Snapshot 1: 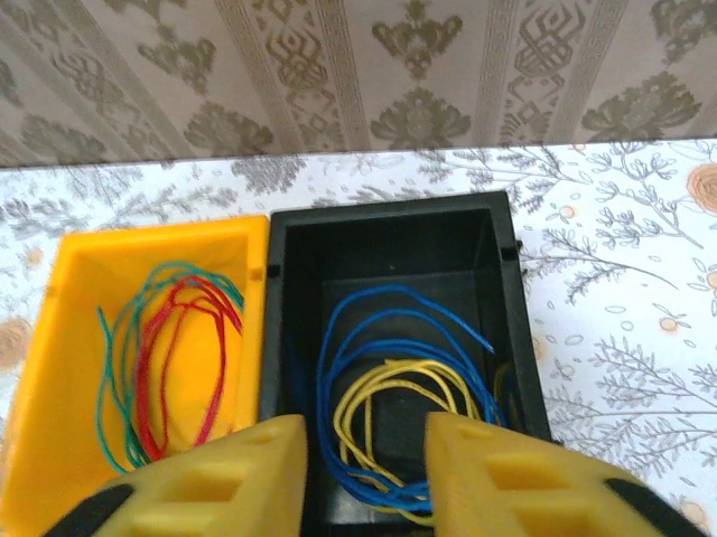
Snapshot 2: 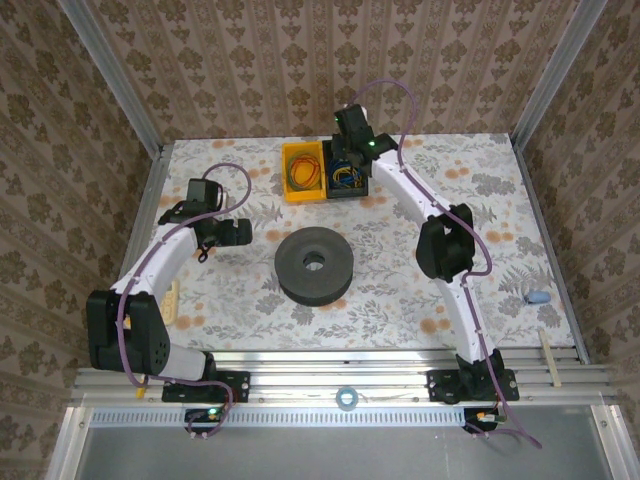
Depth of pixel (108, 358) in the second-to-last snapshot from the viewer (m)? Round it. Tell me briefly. 0.25m.
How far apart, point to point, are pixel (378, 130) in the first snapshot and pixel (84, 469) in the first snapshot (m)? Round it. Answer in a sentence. The distance is about 0.27m.
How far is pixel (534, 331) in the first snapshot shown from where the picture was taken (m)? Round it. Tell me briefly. Roughly 0.26m from the viewpoint.
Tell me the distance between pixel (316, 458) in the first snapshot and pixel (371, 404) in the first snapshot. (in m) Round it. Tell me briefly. Looks like 0.04m.
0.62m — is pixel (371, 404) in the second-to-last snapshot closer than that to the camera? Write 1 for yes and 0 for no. 1
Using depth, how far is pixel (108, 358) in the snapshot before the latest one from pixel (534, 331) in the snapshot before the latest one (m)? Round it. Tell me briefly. Looks like 0.25m.
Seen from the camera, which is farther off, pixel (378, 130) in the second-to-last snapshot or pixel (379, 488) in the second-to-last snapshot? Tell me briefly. Pixel (378, 130) in the second-to-last snapshot, by depth.
